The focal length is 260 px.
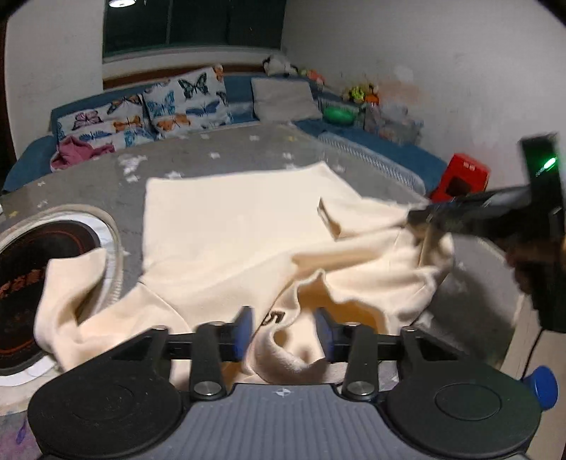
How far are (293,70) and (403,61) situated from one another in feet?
3.272

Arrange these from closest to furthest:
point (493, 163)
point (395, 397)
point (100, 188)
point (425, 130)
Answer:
point (395, 397) → point (100, 188) → point (493, 163) → point (425, 130)

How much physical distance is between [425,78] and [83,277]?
2.258 meters

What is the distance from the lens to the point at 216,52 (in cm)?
196.1

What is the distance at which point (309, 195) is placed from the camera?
0.336 meters

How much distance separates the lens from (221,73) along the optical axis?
1.557m

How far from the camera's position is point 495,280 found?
26.4cm

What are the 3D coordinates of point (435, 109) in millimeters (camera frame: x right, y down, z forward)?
(1151, -1052, 1564)

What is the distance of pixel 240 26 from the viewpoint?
2041 millimetres

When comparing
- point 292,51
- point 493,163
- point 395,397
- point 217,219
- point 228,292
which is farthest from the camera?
point 292,51

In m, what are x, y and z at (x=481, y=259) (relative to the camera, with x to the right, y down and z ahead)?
(0.280, 0.017, 0.297)

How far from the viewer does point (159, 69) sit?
1689 mm

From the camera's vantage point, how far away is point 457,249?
12.00 inches

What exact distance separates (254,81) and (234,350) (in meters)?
2.202

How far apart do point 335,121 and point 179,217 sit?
6.471 ft

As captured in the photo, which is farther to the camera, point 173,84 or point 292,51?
point 292,51

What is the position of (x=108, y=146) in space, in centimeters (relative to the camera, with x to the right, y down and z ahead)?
(-90.3, -51.4, 104.5)

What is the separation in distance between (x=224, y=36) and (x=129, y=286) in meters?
2.949

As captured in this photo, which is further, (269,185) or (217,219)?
(269,185)

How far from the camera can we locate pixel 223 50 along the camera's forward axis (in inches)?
78.38

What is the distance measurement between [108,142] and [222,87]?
903 millimetres

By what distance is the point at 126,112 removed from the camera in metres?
1.280

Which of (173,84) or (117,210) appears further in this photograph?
(173,84)
